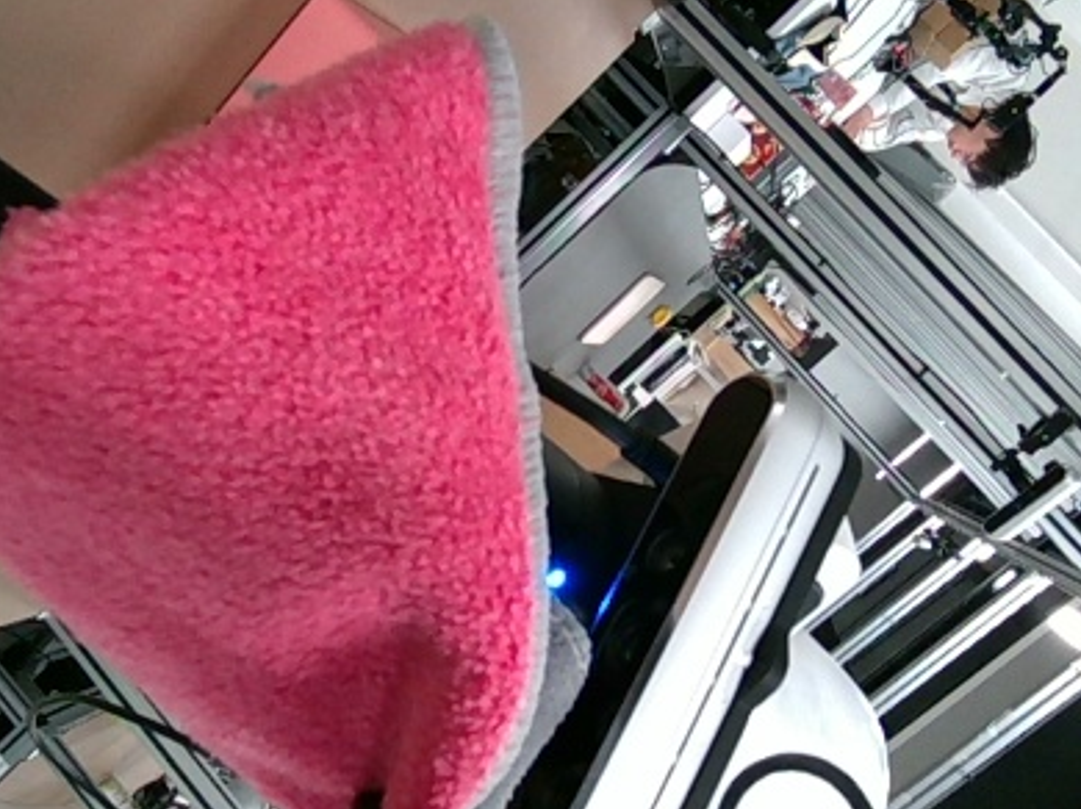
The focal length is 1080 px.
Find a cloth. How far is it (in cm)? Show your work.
Location: (223, 403)
Edge pixels: (113, 663), (515, 204)
Size in pixels = sqrt((515 - 113)**2 + (663 - 204)**2) = 610 px
Real size ~ 8.9 cm
Depth = focal length * real size / size in pixels = 1080 * 8.9 / 610 = 15.8 cm
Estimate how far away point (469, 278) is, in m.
0.147
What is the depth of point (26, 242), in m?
0.141
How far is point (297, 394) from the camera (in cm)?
14.4
